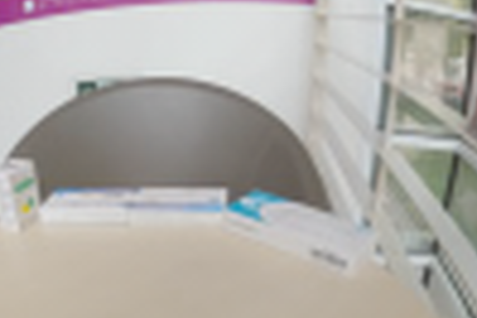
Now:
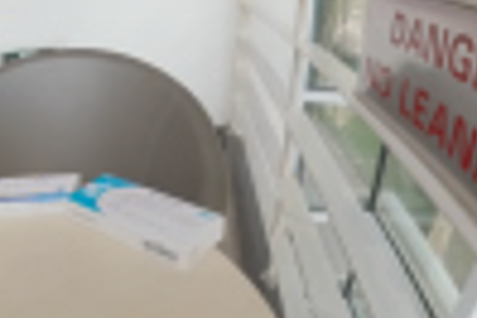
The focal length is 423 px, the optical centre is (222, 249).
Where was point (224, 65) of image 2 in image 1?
[299, 104]
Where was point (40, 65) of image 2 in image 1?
[140, 91]
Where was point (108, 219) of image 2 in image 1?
[272, 228]
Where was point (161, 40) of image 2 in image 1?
[238, 78]
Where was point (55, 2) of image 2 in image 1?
[133, 34]
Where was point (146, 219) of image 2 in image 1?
[309, 230]
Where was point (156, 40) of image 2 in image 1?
[234, 78]
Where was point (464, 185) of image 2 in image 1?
out of view
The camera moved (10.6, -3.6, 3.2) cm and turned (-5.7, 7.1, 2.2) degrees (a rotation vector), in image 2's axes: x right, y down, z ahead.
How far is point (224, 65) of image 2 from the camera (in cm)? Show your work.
In image 1: (299, 104)
Lens distortion: too large to triangulate
Depth ≈ 205.4 cm
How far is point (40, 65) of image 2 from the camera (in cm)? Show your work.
In image 1: (140, 91)
Lens distortion: too large to triangulate
Depth ≈ 94.5 cm
